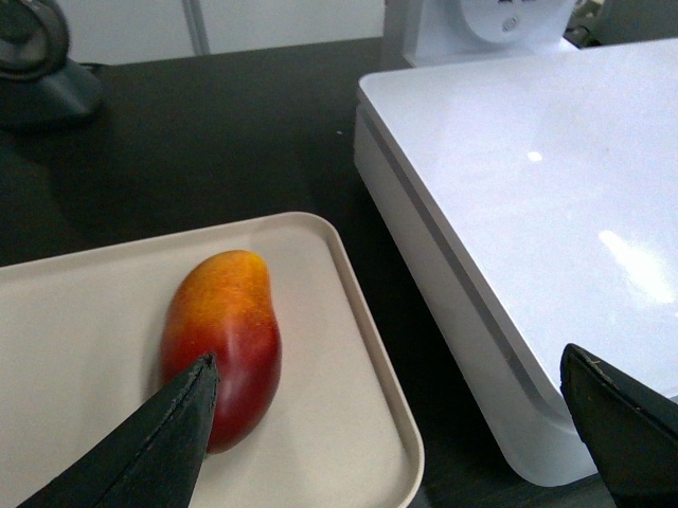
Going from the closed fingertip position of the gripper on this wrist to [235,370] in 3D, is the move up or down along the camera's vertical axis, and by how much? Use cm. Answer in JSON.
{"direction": "down", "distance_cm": 3.1}

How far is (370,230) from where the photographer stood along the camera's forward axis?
0.34 meters

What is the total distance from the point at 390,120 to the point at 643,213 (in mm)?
162

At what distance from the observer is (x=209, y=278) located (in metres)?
0.24

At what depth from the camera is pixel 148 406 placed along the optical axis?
0.262ft

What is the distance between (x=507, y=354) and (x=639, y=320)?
0.198 feet

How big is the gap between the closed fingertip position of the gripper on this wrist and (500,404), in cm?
12.5

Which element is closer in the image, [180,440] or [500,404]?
[180,440]

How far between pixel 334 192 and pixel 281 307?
0.13m

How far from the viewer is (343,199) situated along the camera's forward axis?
369 millimetres

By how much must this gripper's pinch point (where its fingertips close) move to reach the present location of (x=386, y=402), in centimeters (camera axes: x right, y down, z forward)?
(1.3, 5.9, 14.8)

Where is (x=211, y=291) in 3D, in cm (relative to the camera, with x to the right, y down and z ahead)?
(-7.5, 1.6, 23.4)

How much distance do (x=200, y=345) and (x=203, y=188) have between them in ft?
0.68

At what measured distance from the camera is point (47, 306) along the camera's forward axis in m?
0.29

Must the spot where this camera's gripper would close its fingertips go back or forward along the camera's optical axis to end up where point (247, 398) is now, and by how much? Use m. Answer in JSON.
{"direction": "forward", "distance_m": 0.110}

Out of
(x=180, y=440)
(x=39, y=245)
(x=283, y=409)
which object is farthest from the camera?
(x=39, y=245)

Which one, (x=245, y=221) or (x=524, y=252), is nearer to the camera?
(x=524, y=252)

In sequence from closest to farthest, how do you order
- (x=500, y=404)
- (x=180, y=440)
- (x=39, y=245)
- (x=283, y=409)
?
(x=180, y=440) → (x=500, y=404) → (x=283, y=409) → (x=39, y=245)

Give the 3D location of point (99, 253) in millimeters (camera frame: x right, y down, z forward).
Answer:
(-184, -7, 314)

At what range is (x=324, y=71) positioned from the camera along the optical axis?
53.9 cm

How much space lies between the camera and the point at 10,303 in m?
0.29

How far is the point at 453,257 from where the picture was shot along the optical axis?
223 mm

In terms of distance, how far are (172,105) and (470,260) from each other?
1.363ft

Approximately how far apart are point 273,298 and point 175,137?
244 millimetres

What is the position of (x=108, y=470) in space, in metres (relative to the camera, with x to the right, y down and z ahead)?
(-0.037, 0.032, 0.065)

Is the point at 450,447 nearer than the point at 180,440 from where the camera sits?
No

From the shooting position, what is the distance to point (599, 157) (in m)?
0.27
